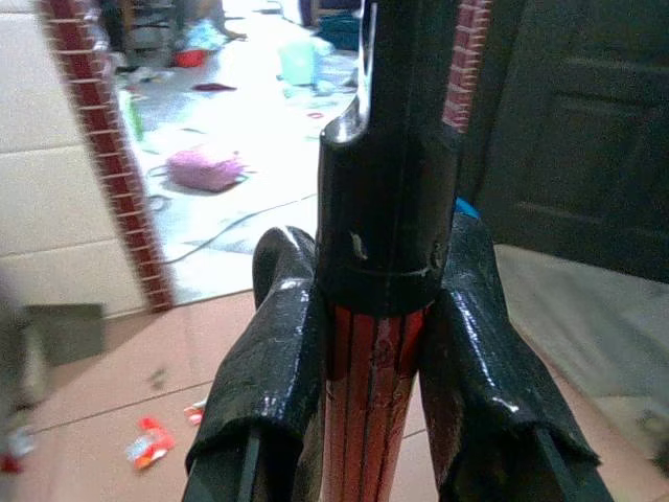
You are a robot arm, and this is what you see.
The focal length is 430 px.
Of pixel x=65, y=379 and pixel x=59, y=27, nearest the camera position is pixel x=59, y=27.
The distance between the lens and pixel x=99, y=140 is 88.0 centimetres.
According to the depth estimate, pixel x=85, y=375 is 100.0 centimetres from the camera.
